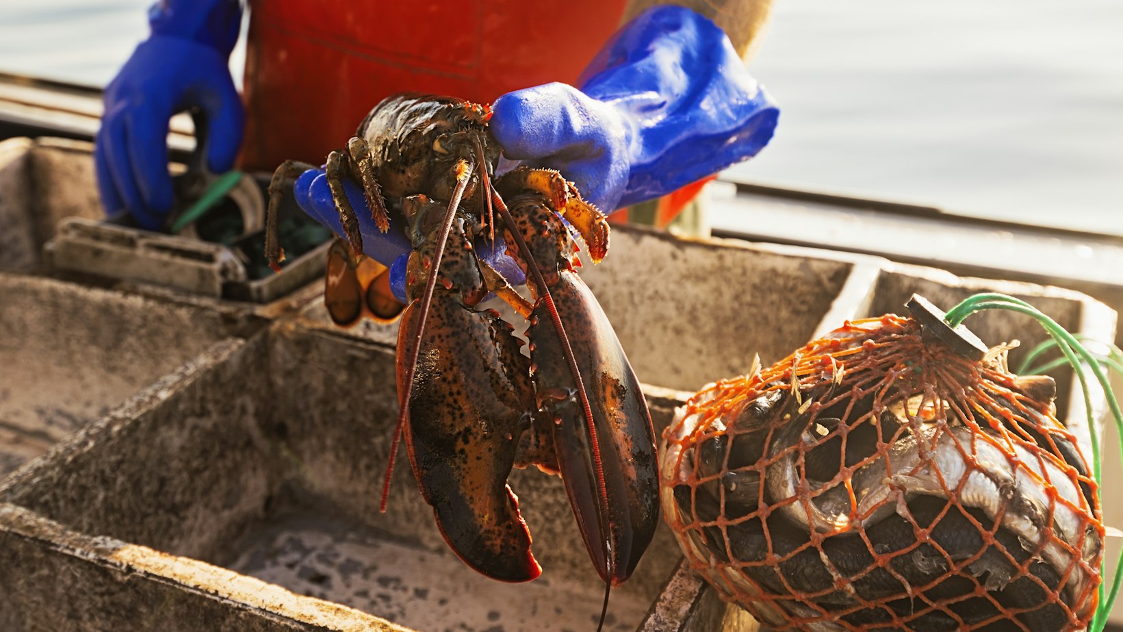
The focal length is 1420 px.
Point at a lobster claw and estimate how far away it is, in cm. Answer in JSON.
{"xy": [468, 427], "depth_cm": 77.5}
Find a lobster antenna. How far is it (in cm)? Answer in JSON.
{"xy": [577, 380], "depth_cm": 75.8}
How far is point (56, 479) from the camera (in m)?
0.989
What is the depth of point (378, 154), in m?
0.826
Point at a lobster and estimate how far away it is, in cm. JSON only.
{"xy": [480, 347], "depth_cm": 78.0}
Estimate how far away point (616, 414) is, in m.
0.772
